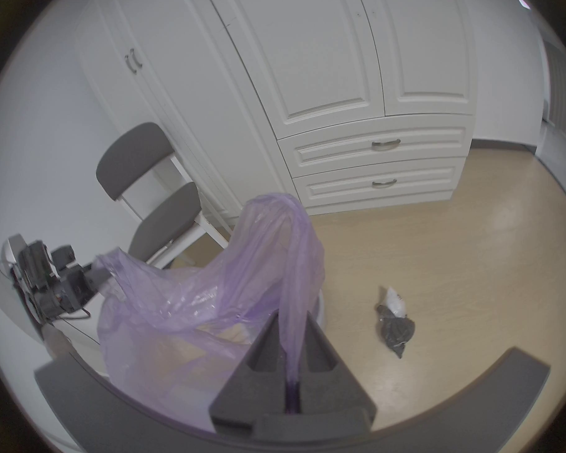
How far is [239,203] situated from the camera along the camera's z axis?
2.895 feet

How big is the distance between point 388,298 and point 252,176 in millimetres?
725

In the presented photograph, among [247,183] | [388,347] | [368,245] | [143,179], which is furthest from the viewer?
[143,179]

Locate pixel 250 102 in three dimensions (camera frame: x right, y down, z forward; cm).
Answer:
(-11.5, -42.6, 46.7)

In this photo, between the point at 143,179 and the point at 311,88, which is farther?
the point at 143,179

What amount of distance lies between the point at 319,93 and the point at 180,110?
542 mm

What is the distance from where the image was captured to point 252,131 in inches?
21.81

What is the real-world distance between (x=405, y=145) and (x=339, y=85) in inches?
12.91

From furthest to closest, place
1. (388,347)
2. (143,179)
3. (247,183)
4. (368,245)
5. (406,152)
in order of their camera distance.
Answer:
1. (143,179)
2. (247,183)
3. (368,245)
4. (406,152)
5. (388,347)

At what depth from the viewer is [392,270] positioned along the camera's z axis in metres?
0.53

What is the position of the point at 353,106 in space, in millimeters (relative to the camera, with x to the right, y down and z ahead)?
(228, -393, 422)

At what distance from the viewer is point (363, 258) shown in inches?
24.09

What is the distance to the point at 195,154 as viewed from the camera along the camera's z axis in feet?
2.17

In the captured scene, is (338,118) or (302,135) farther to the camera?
(302,135)

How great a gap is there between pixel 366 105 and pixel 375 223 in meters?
0.51

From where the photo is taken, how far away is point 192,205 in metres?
0.48

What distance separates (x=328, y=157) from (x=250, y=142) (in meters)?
0.31

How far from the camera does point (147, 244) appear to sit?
434 millimetres

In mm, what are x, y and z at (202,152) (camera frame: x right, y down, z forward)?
(-368, -336, 651)

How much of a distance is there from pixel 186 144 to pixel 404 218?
42.16 inches

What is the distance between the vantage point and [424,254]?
51.1 centimetres

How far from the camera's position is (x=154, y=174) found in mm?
784

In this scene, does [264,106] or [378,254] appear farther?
[378,254]
